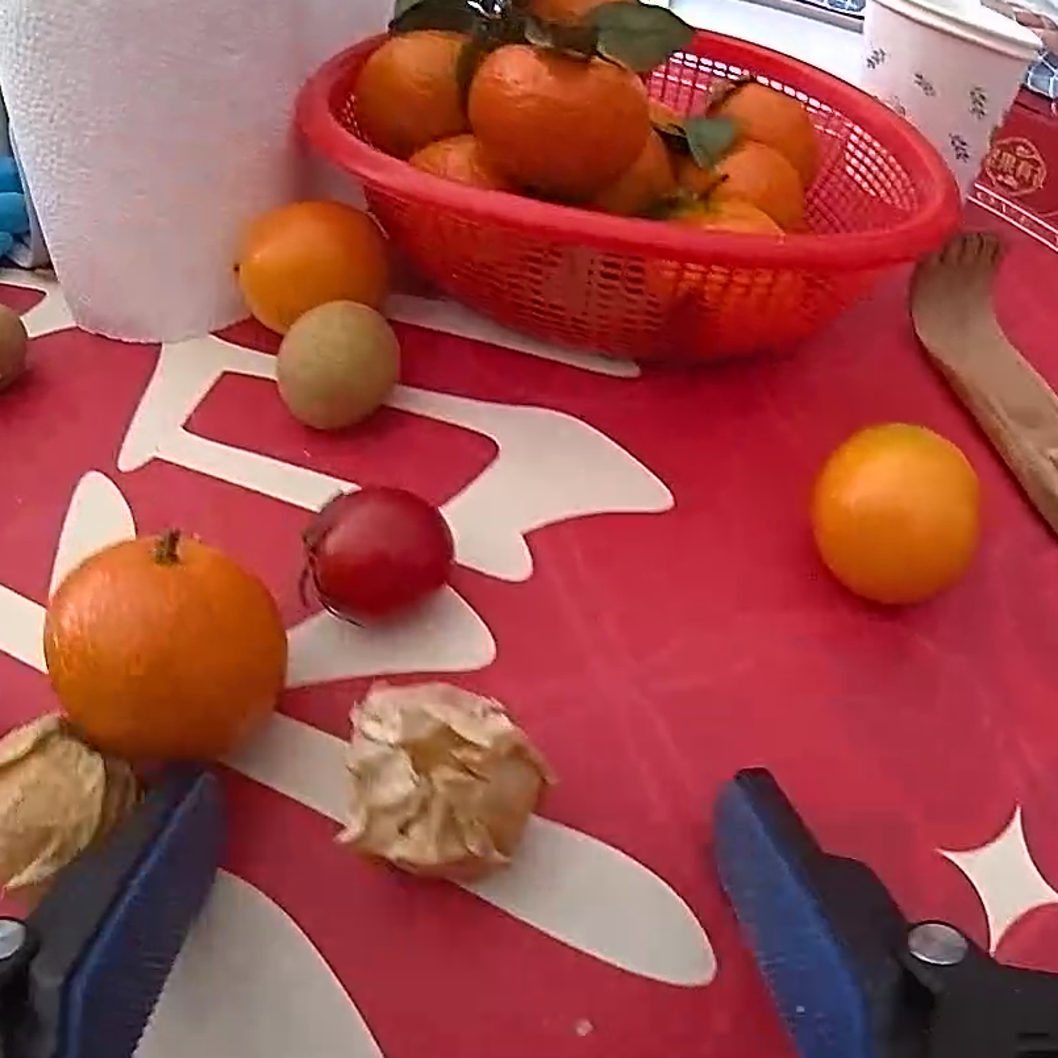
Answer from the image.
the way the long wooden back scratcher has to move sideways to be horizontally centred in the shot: left.
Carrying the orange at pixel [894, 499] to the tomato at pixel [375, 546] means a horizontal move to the left in the frame.
